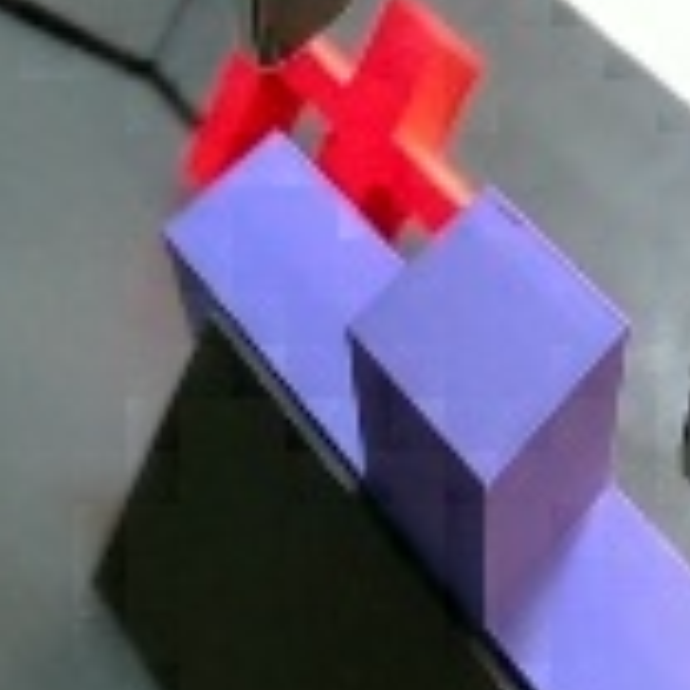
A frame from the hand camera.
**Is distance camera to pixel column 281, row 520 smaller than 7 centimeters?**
No.

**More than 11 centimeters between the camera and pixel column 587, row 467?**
Yes.

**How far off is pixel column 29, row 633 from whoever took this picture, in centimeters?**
18.7 centimeters.

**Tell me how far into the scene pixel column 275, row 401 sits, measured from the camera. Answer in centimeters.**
18.7 centimeters.

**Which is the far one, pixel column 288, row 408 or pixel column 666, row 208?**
Pixel column 666, row 208.

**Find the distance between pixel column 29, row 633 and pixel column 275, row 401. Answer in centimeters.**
5.3 centimeters.

